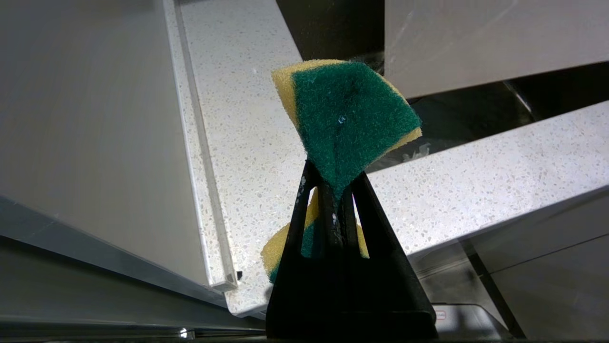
**Question:** the camera and the spot at pixel (201,309) more than 50 cm apart? (yes/no)
**Answer:** no

**Question:** the camera and the spot at pixel (88,273) more than 43 cm apart? (yes/no)
**Answer:** no

**Question:** the camera and the spot at pixel (529,317) more than 37 cm apart? (yes/no)
**Answer:** yes

**Question:** the camera and the spot at pixel (261,29) more than 100 cm apart? (yes/no)
**Answer:** no

